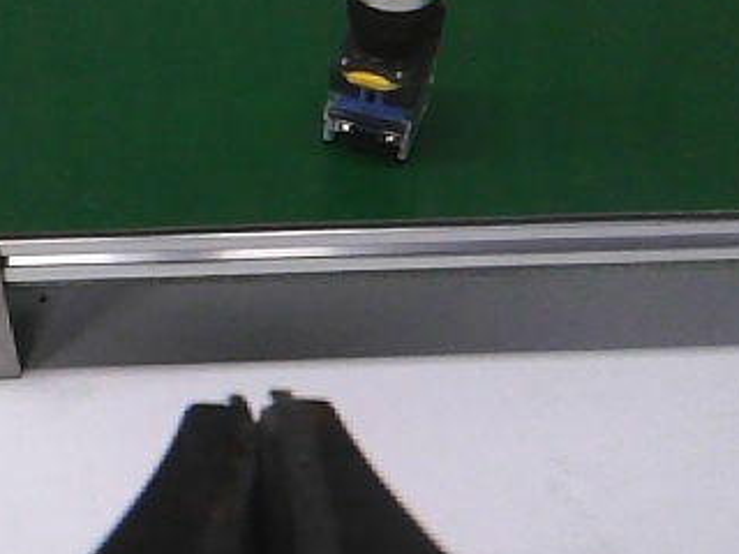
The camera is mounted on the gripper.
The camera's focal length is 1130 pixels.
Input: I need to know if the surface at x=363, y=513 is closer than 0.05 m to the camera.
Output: no
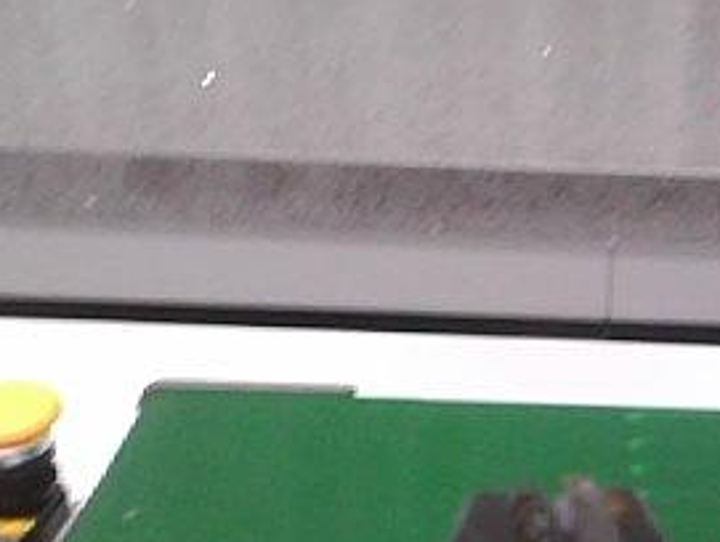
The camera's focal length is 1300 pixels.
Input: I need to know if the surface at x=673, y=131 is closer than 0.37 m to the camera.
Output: no
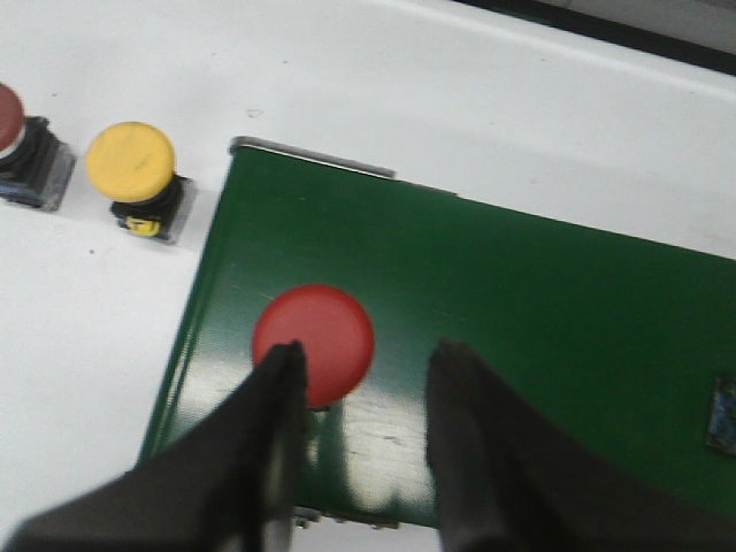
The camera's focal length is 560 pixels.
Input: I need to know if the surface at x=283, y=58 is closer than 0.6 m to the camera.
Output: yes
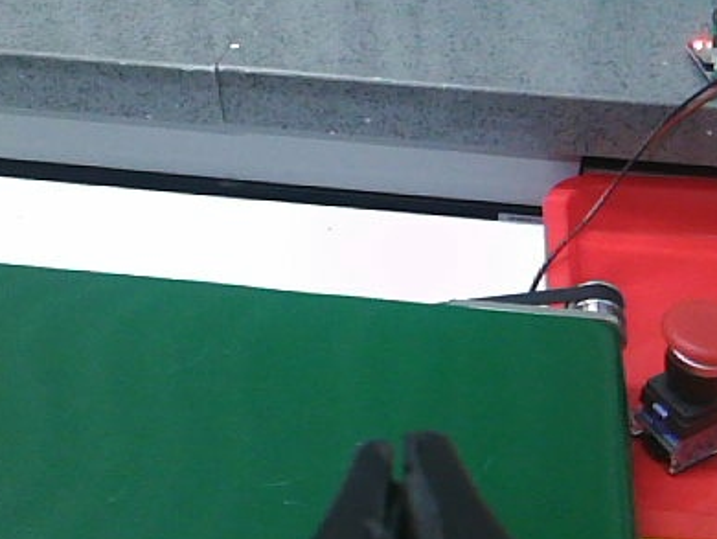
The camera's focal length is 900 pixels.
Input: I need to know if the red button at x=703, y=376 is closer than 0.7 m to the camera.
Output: yes
